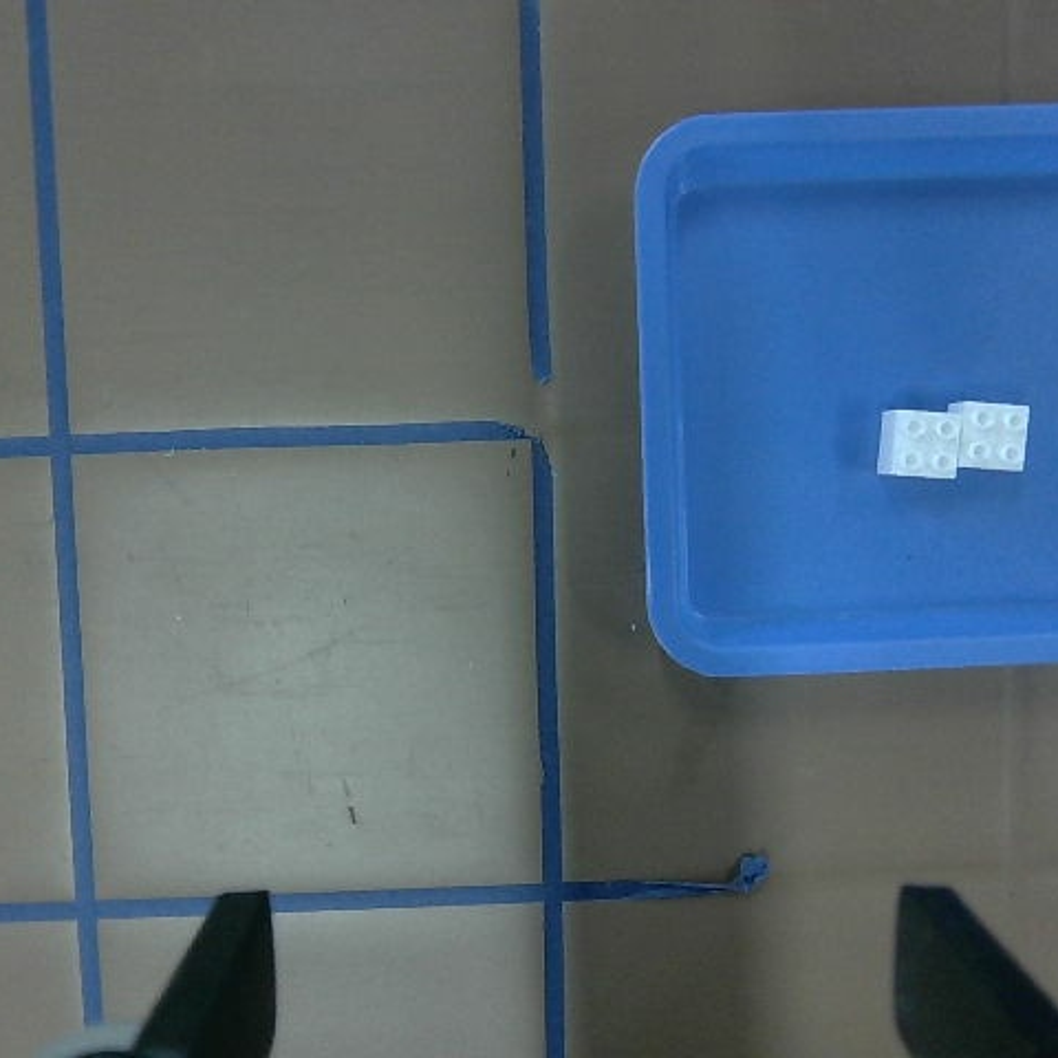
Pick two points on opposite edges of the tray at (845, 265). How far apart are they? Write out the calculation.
Physical size ≈ 26.4 cm
Edge pixels: (921, 111), (937, 666)
Size in pixels = √((937 − 921)² + (666 − 111)²) = 555 px
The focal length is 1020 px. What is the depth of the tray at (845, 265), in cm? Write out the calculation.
Distance = focal length × physical size / size in pixels = 1020 × 26.4 / 555 = 48.5 cm
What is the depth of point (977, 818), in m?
0.53
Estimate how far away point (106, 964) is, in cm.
53.0
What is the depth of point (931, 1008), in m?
0.13
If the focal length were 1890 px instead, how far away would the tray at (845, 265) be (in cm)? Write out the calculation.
Distance = focal length × physical size / size in pixels = 1890 × 26.4 / 555 = 89.9 cm
